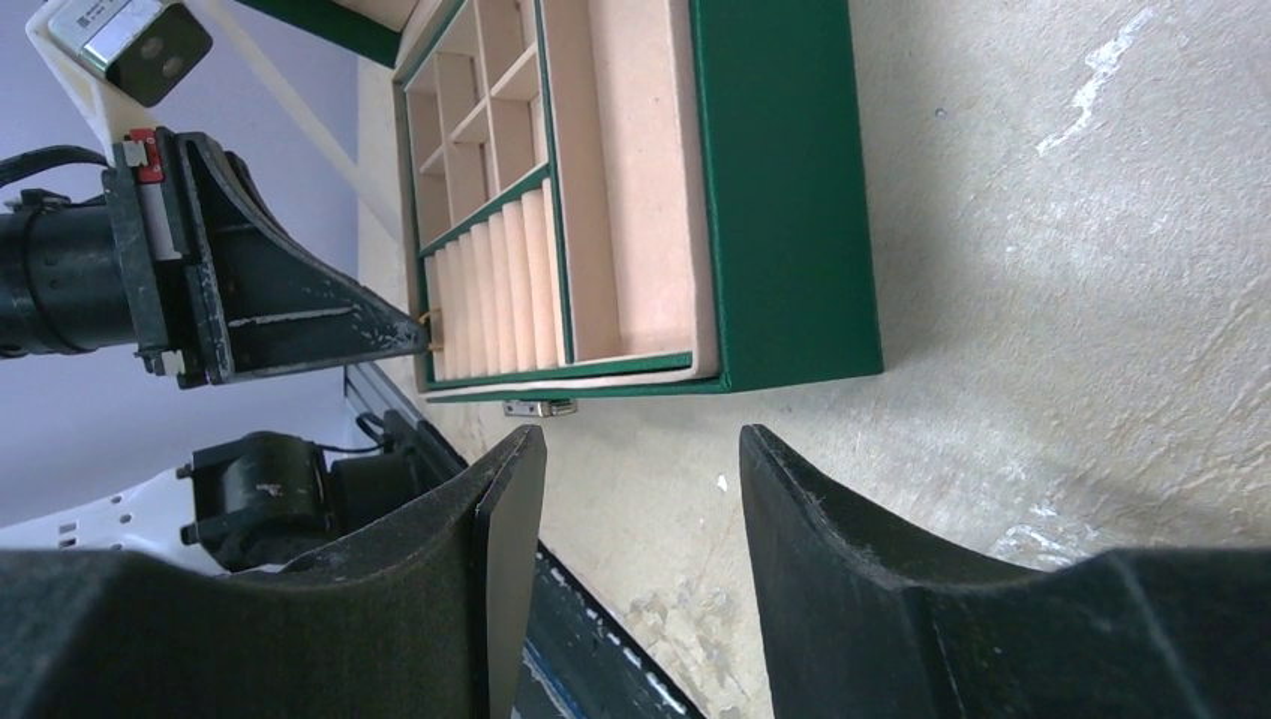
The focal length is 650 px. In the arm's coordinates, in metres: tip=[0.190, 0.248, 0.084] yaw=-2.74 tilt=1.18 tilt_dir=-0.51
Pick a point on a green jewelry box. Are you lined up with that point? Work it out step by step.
Green jewelry box: at (633, 168)
Spot straight below the gripper: (851, 411)
Error right in the image ≈ -0.050 m
Error up in the image ≈ 0.073 m
Image right, in the arm's axes = (cos(yaw), sin(yaw)) = (cos(-2.74), sin(-2.74)) = (-0.920, -0.391)
Image up, in the arm's axes = (-sin(yaw), cos(yaw)) = (0.391, -0.920)
Move = error right · image right + error up · image up = -0.050 · (-0.920, -0.391) + 0.073 · (0.391, -0.920) = (0.075, -0.048) m
Target = tip + move = (0.190, 0.248) + (0.075, -0.048) = (0.265, 0.200) m
Distance to move = √(0.075² + (-0.048)²) = 0.089 m
Lined up (within 0.02 m)? 0.089 ≥ 0.02, so no
